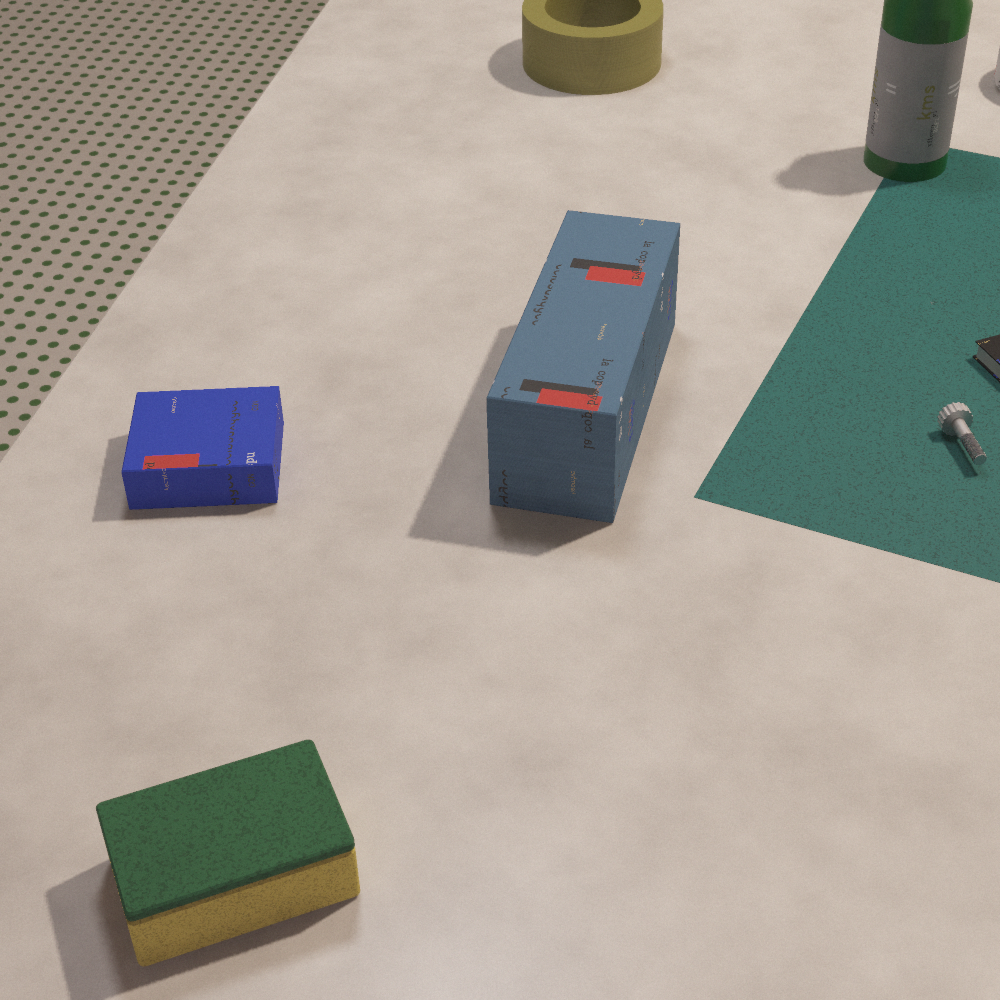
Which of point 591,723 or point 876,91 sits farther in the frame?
point 876,91

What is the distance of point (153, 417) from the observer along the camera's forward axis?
3.226 feet

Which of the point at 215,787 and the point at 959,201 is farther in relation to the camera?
the point at 959,201

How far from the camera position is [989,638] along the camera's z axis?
0.874m

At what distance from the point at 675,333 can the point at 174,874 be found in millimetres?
514

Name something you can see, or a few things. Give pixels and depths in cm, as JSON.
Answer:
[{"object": "box", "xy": [583, 367], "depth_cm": 93.1}]

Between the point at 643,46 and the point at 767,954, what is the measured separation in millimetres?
807

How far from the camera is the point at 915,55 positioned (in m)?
1.163

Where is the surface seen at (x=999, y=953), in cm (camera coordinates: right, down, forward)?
(21.4, 19.4, 73.0)

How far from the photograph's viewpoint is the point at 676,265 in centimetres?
105.5

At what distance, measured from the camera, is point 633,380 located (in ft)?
3.092

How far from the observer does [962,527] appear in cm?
93.9

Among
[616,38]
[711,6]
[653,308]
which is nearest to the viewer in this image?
[653,308]

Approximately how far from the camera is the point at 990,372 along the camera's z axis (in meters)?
1.046

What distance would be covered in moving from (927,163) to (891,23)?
0.351ft

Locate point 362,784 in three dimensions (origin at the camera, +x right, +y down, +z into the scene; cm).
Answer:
(-6.5, 13.5, 80.9)

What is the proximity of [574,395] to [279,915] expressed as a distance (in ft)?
1.050

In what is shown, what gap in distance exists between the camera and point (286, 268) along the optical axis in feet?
3.788
